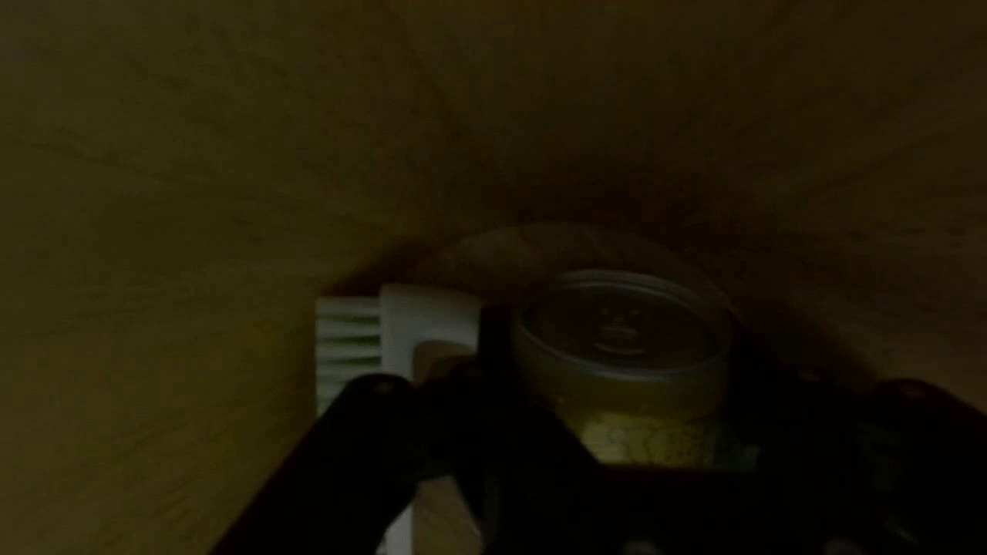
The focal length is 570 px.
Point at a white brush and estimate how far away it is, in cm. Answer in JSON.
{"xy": [372, 328], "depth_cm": 14.9}
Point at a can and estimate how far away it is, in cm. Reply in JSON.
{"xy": [621, 340], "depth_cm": 13.5}
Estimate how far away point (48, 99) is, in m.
0.059
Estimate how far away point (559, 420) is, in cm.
9.9
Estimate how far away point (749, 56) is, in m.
0.072
